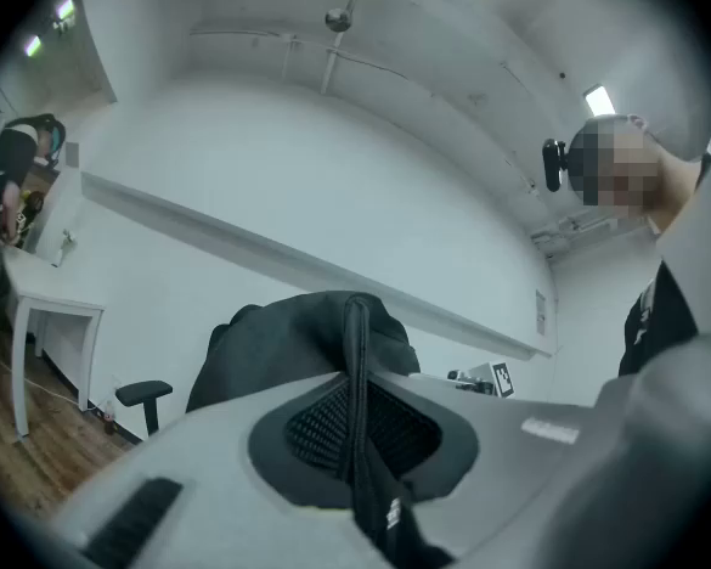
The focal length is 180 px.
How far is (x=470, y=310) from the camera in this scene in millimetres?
1301

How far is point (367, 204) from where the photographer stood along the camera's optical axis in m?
1.128

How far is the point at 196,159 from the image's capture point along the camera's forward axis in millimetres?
780

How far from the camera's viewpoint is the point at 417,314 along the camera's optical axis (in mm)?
1226

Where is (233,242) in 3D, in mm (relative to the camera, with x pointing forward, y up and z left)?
(929, 246, 703)

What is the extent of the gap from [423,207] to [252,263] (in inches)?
49.81

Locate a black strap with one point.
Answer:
(356, 378)

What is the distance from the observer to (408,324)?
3.897 feet

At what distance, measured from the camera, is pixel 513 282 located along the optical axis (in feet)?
5.399

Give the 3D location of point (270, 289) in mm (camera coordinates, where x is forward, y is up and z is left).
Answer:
(956, -30, 471)

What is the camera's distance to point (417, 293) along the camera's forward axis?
112.9 cm

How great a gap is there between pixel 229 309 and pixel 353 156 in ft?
4.280

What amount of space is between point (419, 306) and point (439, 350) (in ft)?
1.187

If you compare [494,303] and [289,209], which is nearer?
[289,209]

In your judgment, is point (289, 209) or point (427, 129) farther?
point (427, 129)

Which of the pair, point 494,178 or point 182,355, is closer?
point 182,355

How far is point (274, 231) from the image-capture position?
883 mm

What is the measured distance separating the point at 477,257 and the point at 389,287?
98.7 centimetres
